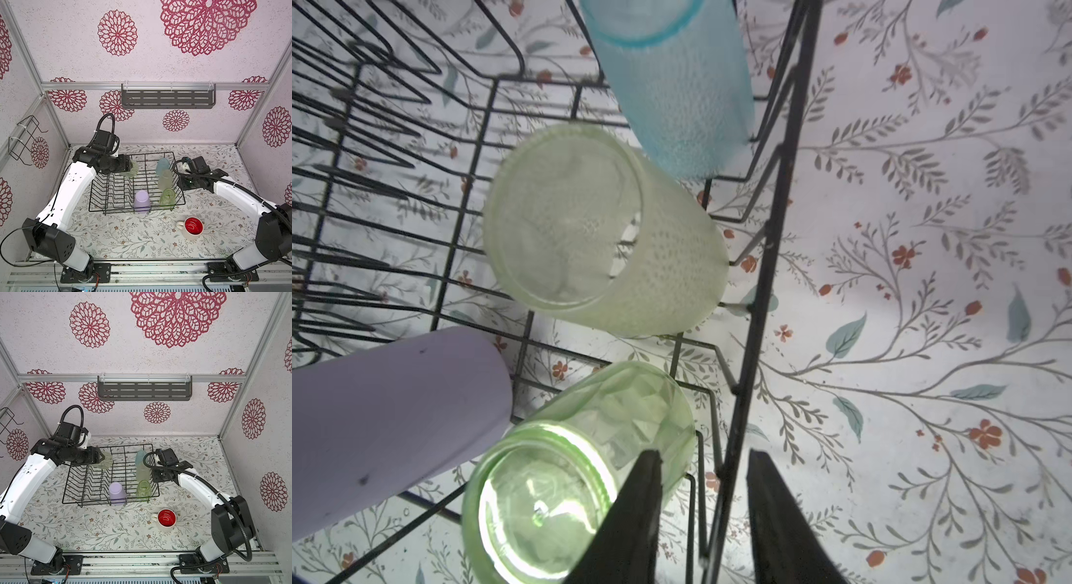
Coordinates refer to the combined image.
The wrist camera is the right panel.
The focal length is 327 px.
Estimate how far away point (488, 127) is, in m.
0.281
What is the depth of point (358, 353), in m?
0.173
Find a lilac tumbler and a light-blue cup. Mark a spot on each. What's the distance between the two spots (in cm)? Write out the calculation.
Lilac tumbler: at (368, 409), depth ≈ 15.4 cm
Light-blue cup: at (675, 85), depth ≈ 13.7 cm
Gap across the image ≈ 19.9 cm
Depth gap = 15.4 − 13.7 = 1.7 cm
Distance = √(gap across the image² + depth gap²) = √(19.9² + 1.7²) = 20.0 cm
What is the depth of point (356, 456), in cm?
14.6
